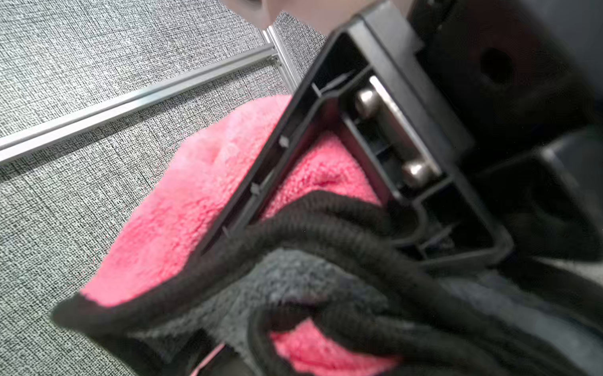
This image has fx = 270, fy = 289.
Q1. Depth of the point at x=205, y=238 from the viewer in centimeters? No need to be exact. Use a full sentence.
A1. The distance between the lens and the point at x=205, y=238 is 7 cm.

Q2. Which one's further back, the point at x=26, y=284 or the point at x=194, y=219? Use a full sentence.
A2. Of the pair the point at x=26, y=284 and the point at x=194, y=219, the one farther out is the point at x=26, y=284.

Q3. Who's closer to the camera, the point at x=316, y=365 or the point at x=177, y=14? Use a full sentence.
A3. Out of the point at x=316, y=365 and the point at x=177, y=14, closest to the camera is the point at x=316, y=365.

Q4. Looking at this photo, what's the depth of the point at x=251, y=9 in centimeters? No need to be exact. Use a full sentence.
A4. The point at x=251, y=9 sits 11 cm from the camera.

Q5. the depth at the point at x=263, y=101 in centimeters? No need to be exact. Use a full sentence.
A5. In camera coordinates, the point at x=263, y=101 has a depth of 9 cm.

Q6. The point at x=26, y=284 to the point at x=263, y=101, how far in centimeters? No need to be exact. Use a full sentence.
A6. Going straight from the point at x=26, y=284 to the point at x=263, y=101 covers 58 cm.

